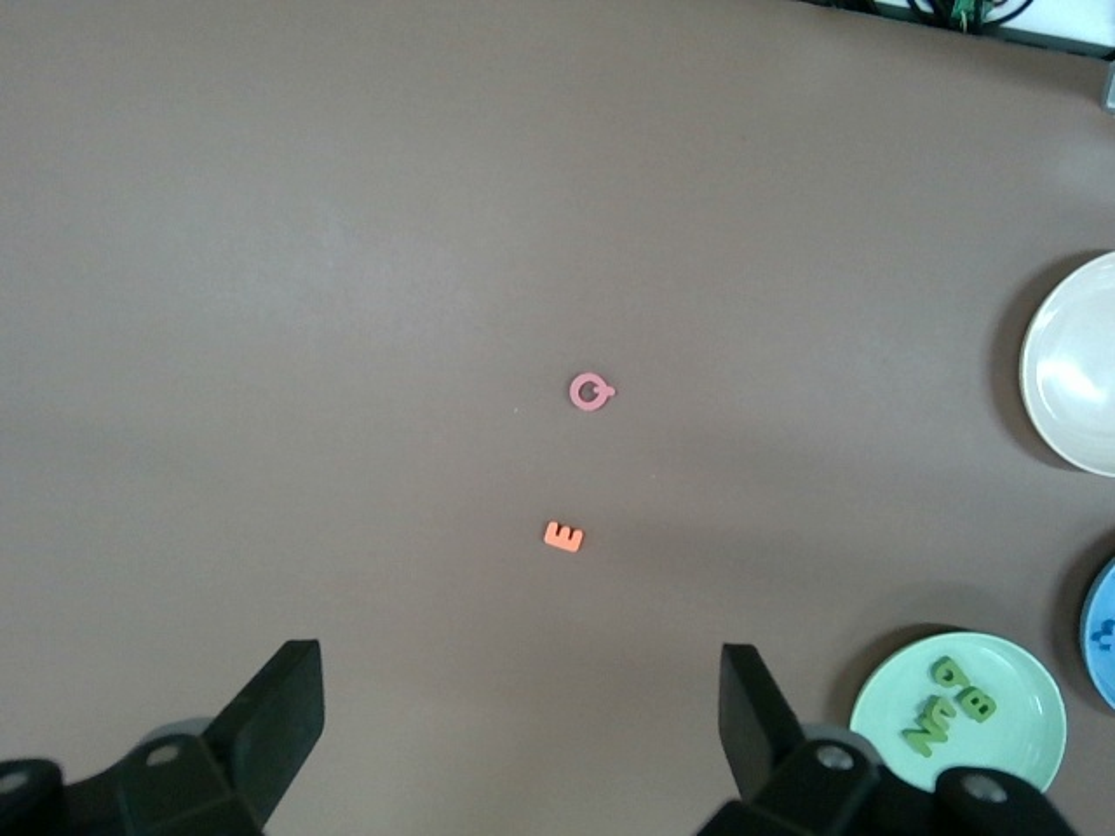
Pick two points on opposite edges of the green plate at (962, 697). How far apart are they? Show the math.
Real size ≈ 19.0 cm
Opposite edges: (854, 711), (1063, 711)
Apparent size = 1063 − 854 = 209 px
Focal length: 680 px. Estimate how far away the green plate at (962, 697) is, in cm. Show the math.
Distance from the camera = focal length × real size / apparent size = 680 × 19.0 / 209 = 61.8 cm
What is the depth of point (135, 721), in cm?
63.1
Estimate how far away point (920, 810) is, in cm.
9.9
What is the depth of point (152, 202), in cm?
57.9
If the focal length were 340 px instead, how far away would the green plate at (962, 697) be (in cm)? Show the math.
Distance from the camera = focal length × real size / apparent size = 340 × 19.0 / 209 = 30.9 cm
